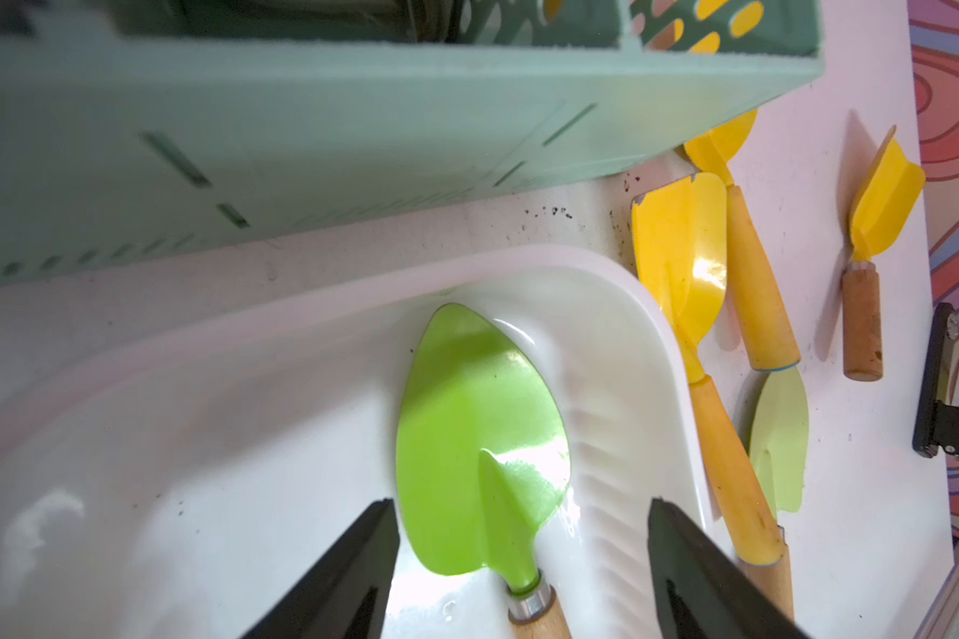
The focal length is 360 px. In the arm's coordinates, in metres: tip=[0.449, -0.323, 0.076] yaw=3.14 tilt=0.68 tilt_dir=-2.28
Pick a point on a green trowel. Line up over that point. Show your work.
Green trowel: pixel (483, 468)
Where the gripper would land: (457, 460)
Error right in the picture ≈ 0.011 m
Error up in the picture ≈ -0.005 m
Picture right, in the arm's axes = (cos(yaw), sin(yaw)) = (cos(3.14), sin(3.14)) = (-1.000, 0.002)
Picture up, in the arm's axes = (-sin(yaw), cos(yaw)) = (-0.002, -1.000)
Move = error right × picture right + error up × picture up = 0.011 × (-1.000, 0.002) + (-0.005) × (-0.002, -1.000) = (-0.011, 0.005) m
New position = tip + move = (0.449, -0.323) + (-0.011, 0.005) = (0.438, -0.318) m
Distance to move = √((-0.011)² + 0.005²) = 0.012 m
Already lined up (within 0.02 m)? 0.012 < 0.02, so yes
